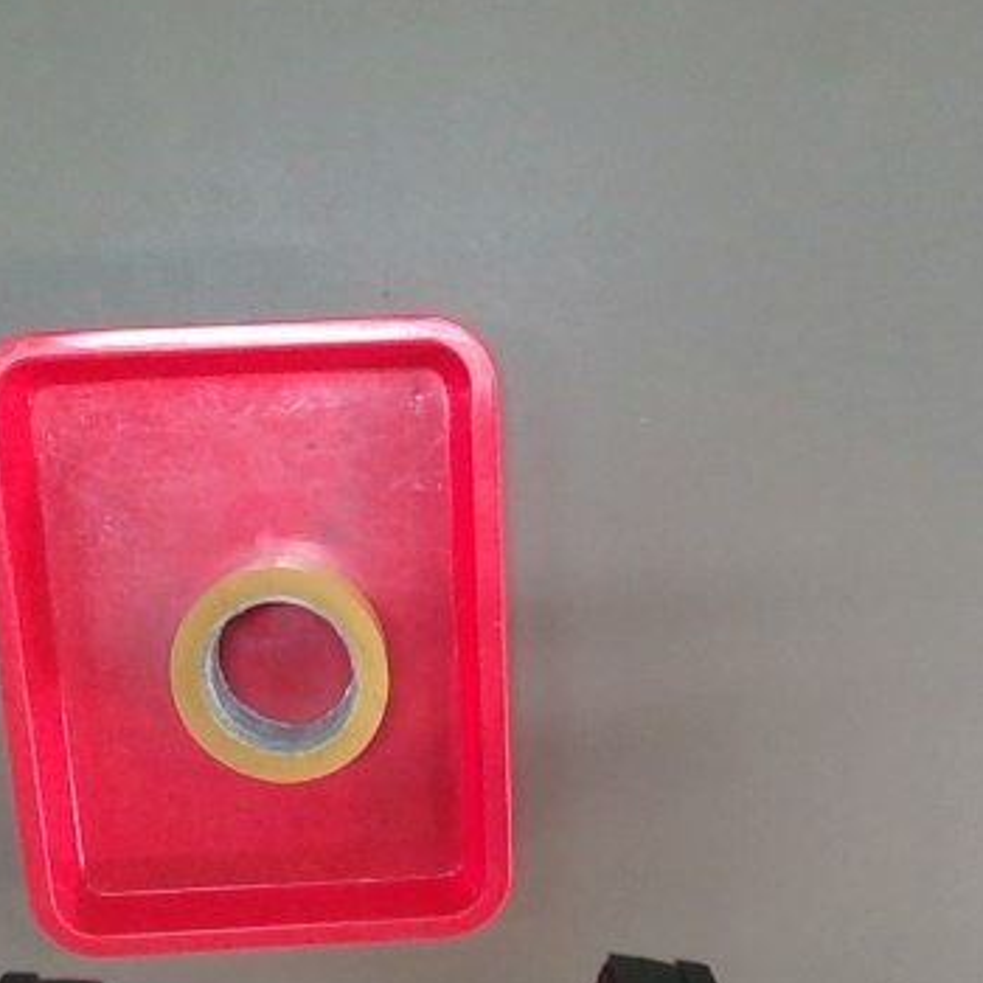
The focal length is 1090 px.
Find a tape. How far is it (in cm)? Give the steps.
Location: (268, 751)
Edge pixels: (280, 560), (280, 782)
Span in the image = 782 - 560 = 222 px
True span ≈ 11.7 cm
Distance from the camera = focal length · true span / span in the image = 1090 · 11.7 / 222 = 57.4 cm
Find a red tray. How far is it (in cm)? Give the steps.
Location: (242, 520)
Edge pixels: (229, 328), (257, 945)
Span in the image = √((257 - 229)² + (945 - 328)²) = 618 px
True span ≈ 33.3 cm
Distance from the camera = focal length · true span / span in the image = 1090 · 33.3 / 618 = 58.7 cm
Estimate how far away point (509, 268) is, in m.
0.561
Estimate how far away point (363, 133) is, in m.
0.544
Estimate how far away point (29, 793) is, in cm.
58.4
